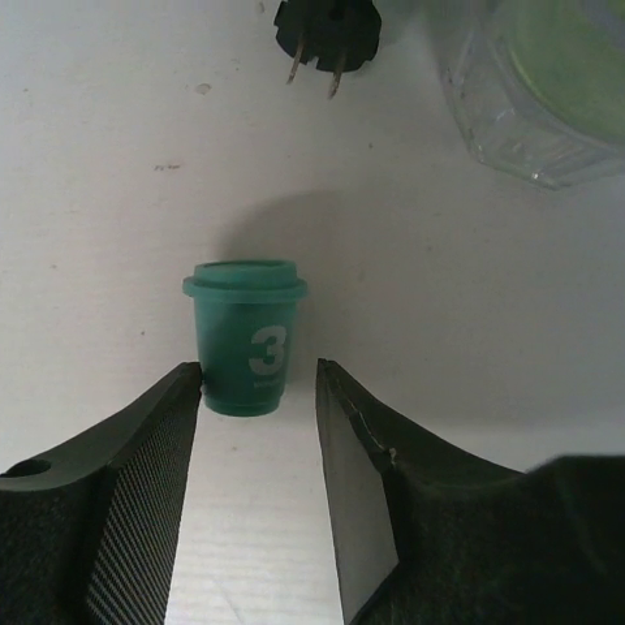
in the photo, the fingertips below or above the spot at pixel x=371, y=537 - Above.
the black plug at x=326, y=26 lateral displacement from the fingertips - 2.4 cm right.
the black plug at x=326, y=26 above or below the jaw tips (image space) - Above.
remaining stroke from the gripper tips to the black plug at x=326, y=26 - 6.8 cm.
